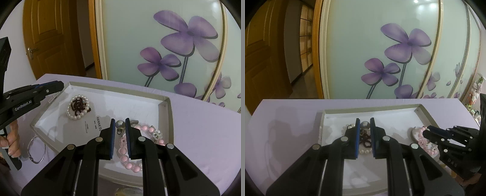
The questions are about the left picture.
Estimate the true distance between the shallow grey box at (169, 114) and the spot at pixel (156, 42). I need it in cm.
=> 44.7 cm.
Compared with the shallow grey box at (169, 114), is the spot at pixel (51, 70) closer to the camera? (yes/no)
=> No.
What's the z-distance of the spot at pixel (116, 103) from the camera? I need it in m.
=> 0.224 m.
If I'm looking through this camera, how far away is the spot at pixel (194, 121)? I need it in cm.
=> 16.9 cm.
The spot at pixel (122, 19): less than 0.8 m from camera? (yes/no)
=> Yes.
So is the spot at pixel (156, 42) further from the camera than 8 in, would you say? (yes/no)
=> Yes.
